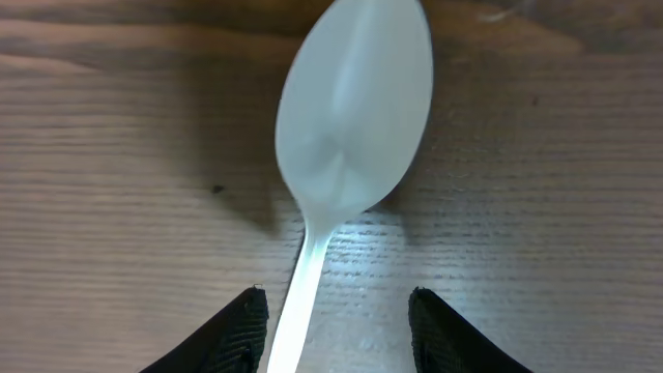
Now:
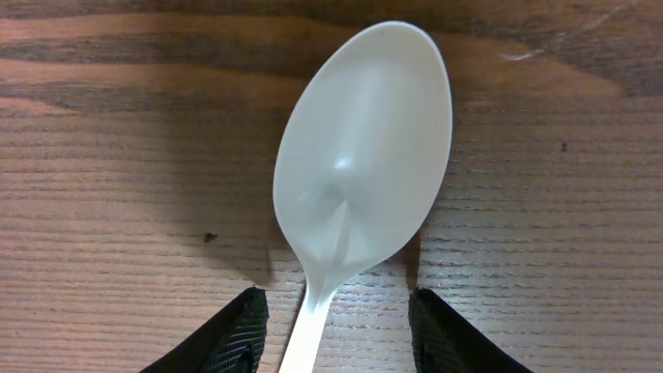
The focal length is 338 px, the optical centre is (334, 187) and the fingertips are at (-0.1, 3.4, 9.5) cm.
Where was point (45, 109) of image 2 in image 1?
[69, 68]
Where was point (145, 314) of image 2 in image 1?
[157, 264]
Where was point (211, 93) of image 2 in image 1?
[220, 52]
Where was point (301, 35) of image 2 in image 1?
out of view
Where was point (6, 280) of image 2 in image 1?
[33, 232]
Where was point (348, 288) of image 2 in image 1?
[343, 236]
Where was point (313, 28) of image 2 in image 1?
out of view
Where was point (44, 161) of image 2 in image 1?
[67, 117]
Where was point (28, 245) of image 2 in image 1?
[53, 198]
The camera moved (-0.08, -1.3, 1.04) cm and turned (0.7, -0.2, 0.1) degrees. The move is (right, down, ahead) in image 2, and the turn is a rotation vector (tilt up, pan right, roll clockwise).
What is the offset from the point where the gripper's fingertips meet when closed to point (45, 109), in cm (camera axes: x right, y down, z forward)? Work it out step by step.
Same point in image 1: (69, 68)
Lens distortion: small
Corrected for the turn = (69, 68) rotated by (-0.7, 0.2, -0.1) degrees = (72, 73)
Disparity in y = 73 - 109 = -36 px
Pixels from centre = 73 - 187 = -114 px
Depth = (focal length · move down - pixels from centre · move ahead) / disparity = (338 · (-1.3) - (-114) · 1.04) / (-36) = (-439.4 - (-118.56)) / (-36) = -320.84 / (-36) = 8.9 cm
Right of the camera = (x - centre x) · depth / focal length = (45 - 334) · 8.9 / 338 = -7.6 cm
Down from the camera = (y - centre y) · depth / focal length = (109 - 187) · 8.9 / 338 = -2.1 cm
Offset = (right, down, depth) - fingertips = (-7.6, -2.1, 8.9) - (-0.1, 3.4, 9.5) = (-7.5, -5.5, -0.6) cm
Between the fingers? no
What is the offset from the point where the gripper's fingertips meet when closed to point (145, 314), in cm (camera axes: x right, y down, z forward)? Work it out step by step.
Same point in image 1: (157, 264)
Lens distortion: small
Corrected for the turn = (157, 264) rotated by (-0.7, 0.2, -0.1) degrees = (158, 269)
Disparity in y = 269 - 314 = -45 px
Pixels from centre = 269 - 187 = 82 px
Depth = (focal length · move down - pixels from centre · move ahead) / disparity = (338 · (-1.3) - 82 · 1.04) / (-45) = (-439.4 - 85.28) / (-45) = -524.68 / (-45) = 11.7 cm
Right of the camera = (x - centre x) · depth / focal length = (145 - 334) · 11.7 / 338 = -6.5 cm
Down from the camera = (y - centre y) · depth / focal length = (314 - 187) · 11.7 / 338 = 4.4 cm
Offset = (right, down, depth) - fingertips = (-6.5, 4.4, 11.7) - (-0.1, 3.4, 9.5) = (-6.4, 1.0, 2.2) cm
Between the fingers? no
